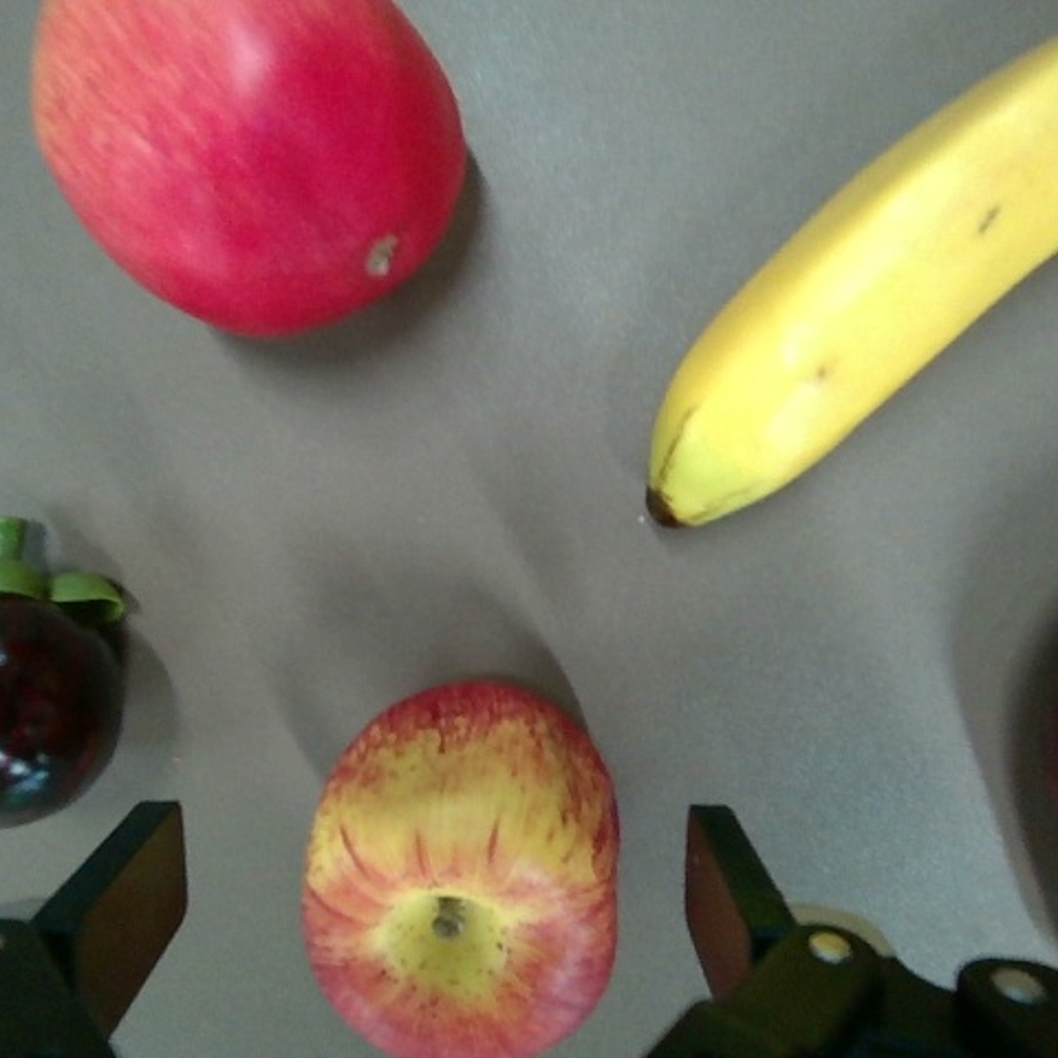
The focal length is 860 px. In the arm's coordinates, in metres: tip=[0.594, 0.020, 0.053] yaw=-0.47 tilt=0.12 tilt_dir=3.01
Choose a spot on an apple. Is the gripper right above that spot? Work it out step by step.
Apple: at (463, 871)
Going straight down, the gripper lands at: (436, 861)
Error right in the picture ≈ 0.007 m
Error up in the picture ≈ 0.002 m
Picture right, in the arm's axes = (cos(yaw), sin(yaw)) = (cos(-0.47), sin(-0.47)) = (0.892, -0.453)
Picture up, in the arm's axes = (-sin(yaw), cos(yaw)) = (0.453, 0.892)
Move = error right × picture right + error up × picture up = 0.007 × (0.892, -0.453) + 0.002 × (0.453, 0.892) = (0.007, -0.001) m
New position = tip + move = (0.594, 0.020) + (0.007, -0.001) = (0.601, 0.019) m
Distance to move = √(0.007² + (-0.001)²) = 0.007 m
Lined up (within 0.02 m)? 0.007 < 0.02, so yes
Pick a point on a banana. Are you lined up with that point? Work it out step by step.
Banana: at (902, 309)
Going straight down, the gripper lands at: (436, 861)
Error right in the picture ≈ 0.089 m
Error up in the picture ≈ 0.103 m
Picture right, in the arm's axes = (cos(yaw), sin(yaw)) = (cos(-0.47), sin(-0.47)) = (0.892, -0.453)
Picture up, in the arm's axes = (-sin(yaw), cos(yaw)) = (0.453, 0.892)
Move = error right × picture right + error up × picture up = 0.089 × (0.892, -0.453) + 0.103 × (0.453, 0.892) = (0.126, 0.052) m
New position = tip + move = (0.594, 0.020) + (0.126, 0.052) = (0.720, 0.072) m
Distance to move = √(0.126² + 0.052²) = 0.136 m
Lined up (within 0.02 m)? 0.136 ≥ 0.02, so no
